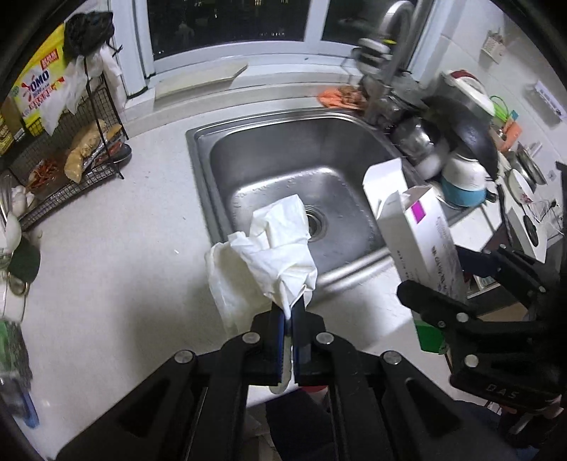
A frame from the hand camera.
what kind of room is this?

a kitchen

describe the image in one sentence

A fisheye view of a kitchen sink area, with black grippers holding a white cloth or bag and a white carton, a wire rack on the left and piled cookware on the right.

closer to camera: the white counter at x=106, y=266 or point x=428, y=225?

point x=428, y=225

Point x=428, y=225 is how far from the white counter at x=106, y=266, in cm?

38.0

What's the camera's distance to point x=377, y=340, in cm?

24.1

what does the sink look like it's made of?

It looks like stainless steel.

